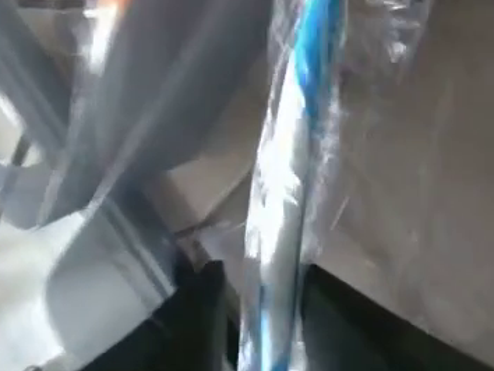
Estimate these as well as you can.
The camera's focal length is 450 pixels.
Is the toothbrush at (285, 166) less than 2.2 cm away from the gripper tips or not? Nope
